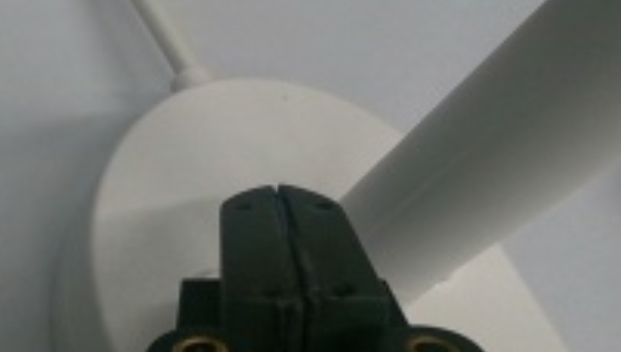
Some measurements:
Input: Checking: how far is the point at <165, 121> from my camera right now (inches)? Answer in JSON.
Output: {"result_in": 5.2}
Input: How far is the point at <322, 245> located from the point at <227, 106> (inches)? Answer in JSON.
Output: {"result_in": 2.5}
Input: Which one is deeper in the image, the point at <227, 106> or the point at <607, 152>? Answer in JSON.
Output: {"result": "point at <227, 106>"}
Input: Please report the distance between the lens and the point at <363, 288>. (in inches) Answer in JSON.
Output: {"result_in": 3.0}
